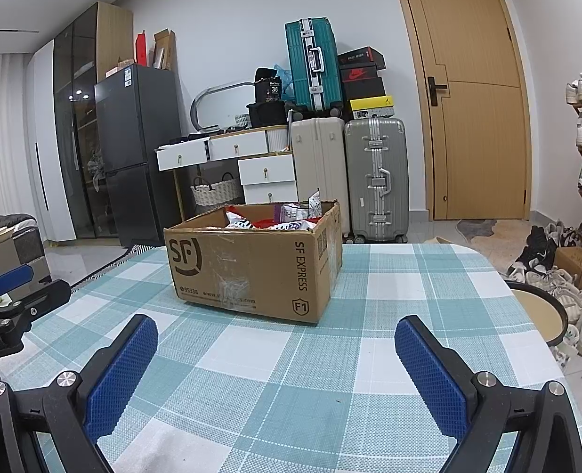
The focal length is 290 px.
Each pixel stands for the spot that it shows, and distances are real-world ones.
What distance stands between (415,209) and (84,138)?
3296 millimetres

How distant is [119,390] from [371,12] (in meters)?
2.673

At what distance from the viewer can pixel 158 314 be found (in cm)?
38.3

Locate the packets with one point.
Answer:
[277,216]

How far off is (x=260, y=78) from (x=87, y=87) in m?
1.920

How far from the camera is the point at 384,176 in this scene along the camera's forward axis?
1738 mm

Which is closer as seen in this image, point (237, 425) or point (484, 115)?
point (237, 425)

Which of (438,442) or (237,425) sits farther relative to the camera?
(237,425)

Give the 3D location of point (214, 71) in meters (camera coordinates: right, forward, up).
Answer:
(-0.677, 2.243, 1.494)

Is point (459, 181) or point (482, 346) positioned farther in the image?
point (459, 181)

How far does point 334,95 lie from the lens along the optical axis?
1748 millimetres

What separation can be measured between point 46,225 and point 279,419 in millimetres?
4241

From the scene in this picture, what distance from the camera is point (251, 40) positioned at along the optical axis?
6.826 feet

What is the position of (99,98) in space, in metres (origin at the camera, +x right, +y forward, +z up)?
(-1.776, 2.049, 1.305)

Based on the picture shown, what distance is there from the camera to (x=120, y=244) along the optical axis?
2559 mm

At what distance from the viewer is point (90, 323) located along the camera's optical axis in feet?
1.175

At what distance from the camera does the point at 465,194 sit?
2104 millimetres

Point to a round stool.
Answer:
(538,312)

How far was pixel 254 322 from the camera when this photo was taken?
1.159ft
